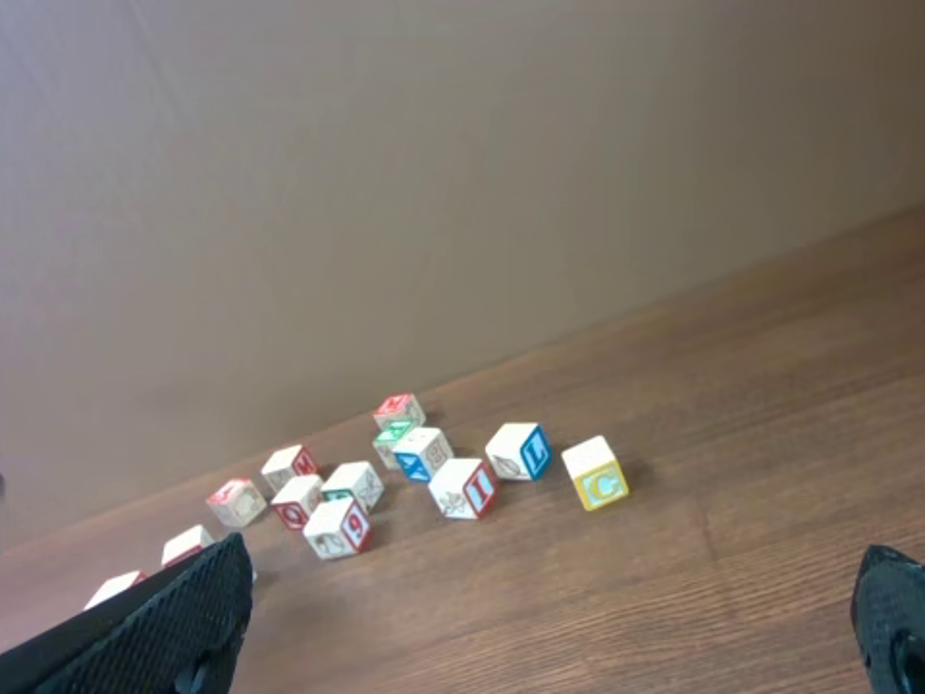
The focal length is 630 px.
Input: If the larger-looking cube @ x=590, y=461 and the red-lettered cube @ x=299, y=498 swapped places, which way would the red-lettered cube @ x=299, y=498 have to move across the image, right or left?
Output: Right
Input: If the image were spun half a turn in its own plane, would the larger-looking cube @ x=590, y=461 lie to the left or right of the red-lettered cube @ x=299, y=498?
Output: Left
